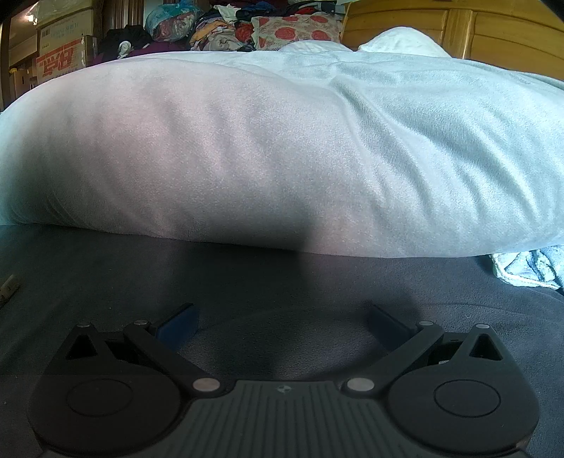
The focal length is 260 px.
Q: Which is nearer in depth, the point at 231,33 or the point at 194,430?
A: point at 194,430
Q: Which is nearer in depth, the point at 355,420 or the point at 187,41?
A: point at 355,420
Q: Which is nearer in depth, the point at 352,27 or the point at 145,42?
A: point at 352,27
